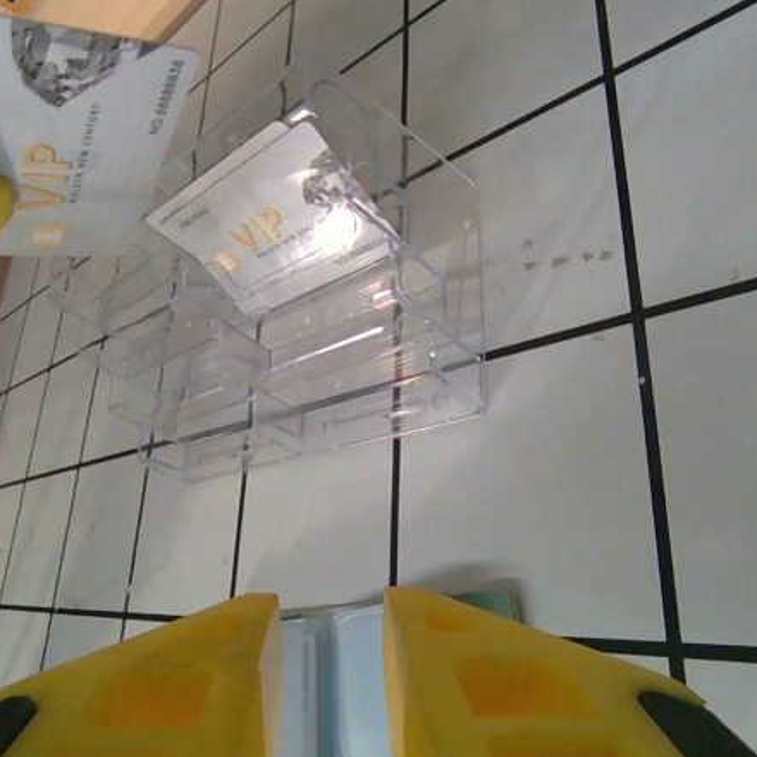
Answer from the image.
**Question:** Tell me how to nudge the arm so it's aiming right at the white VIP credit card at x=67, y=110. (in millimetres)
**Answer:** 62 to the left, then 57 up

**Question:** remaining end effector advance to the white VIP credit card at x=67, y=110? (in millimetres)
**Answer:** 106

